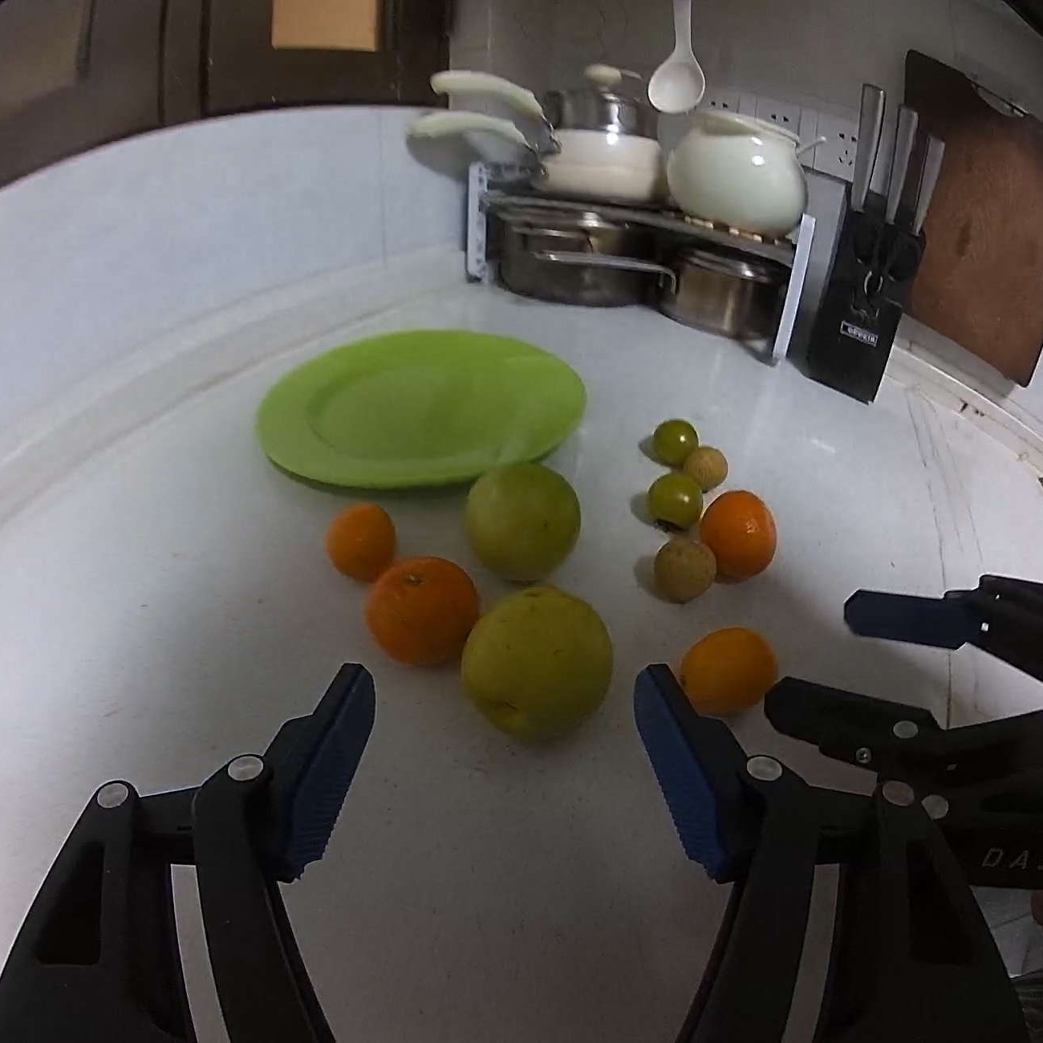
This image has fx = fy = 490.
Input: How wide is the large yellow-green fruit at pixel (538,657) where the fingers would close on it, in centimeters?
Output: About 4.8 centimeters.
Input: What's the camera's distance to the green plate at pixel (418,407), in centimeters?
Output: Approximately 32.5 centimeters.
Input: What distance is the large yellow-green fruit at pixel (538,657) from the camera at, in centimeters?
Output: It's roughly 14.1 centimeters from the lens.
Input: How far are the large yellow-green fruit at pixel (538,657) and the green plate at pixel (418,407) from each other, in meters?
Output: It comes to 0.234 meters.
